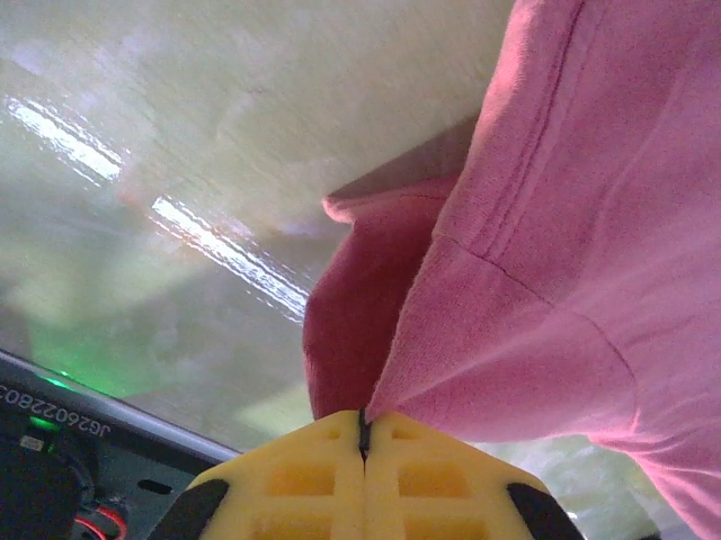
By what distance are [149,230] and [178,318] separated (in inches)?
1.47

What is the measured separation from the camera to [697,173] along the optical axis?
18.8 centimetres

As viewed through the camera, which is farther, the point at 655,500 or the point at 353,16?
the point at 655,500

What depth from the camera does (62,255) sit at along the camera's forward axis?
0.142 m

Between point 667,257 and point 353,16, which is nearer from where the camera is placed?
point 353,16

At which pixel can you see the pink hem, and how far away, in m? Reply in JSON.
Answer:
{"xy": [496, 326], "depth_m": 0.180}

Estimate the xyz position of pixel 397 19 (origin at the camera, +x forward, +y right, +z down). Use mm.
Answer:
(131, 11, -74)

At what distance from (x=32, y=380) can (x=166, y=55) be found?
0.424 feet

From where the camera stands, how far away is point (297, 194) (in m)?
0.151

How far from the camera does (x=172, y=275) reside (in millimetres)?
155

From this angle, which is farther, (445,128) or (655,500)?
(655,500)

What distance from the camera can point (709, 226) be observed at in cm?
20.4

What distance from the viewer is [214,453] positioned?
8.19 inches

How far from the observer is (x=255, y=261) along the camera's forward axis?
6.30 inches

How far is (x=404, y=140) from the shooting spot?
0.151m

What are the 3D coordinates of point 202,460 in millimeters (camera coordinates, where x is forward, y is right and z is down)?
(203, -73, 88)

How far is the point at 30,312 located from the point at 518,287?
0.595 feet

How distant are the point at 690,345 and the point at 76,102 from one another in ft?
1.021
